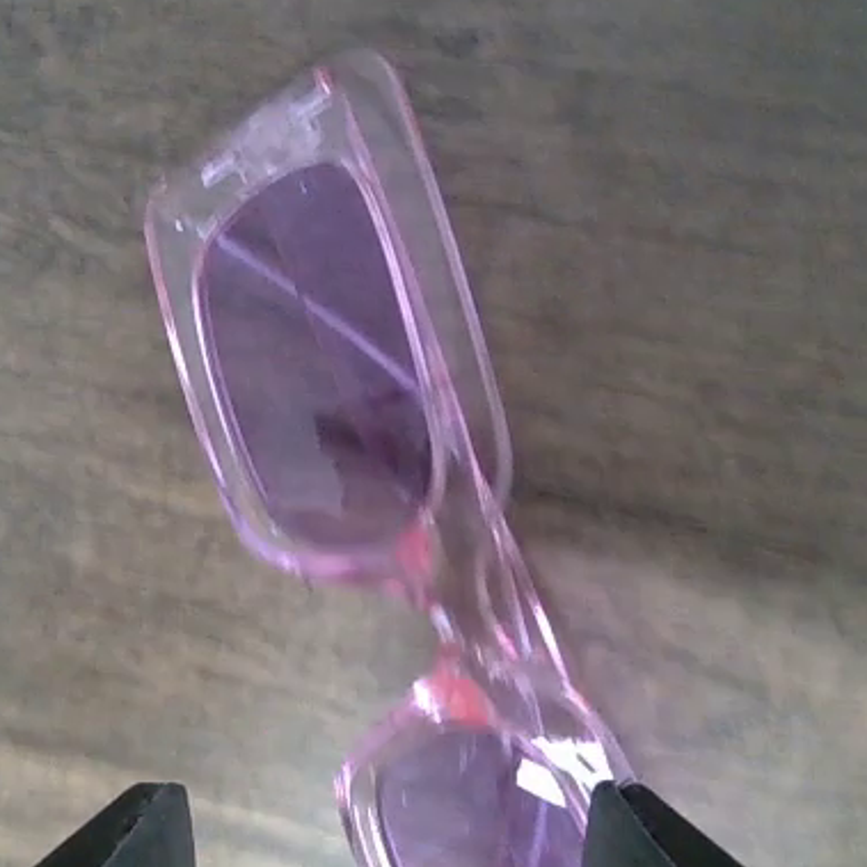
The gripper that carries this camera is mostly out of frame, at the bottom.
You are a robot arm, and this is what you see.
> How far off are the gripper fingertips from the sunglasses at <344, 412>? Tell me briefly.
About 7 centimetres straight-line.
